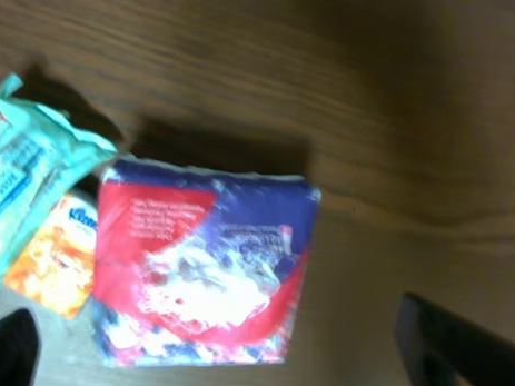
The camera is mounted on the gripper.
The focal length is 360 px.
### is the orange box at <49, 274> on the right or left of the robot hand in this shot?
left

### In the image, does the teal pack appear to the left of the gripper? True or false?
true

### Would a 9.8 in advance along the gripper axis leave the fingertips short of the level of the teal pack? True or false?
false

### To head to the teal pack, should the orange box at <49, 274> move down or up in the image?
up

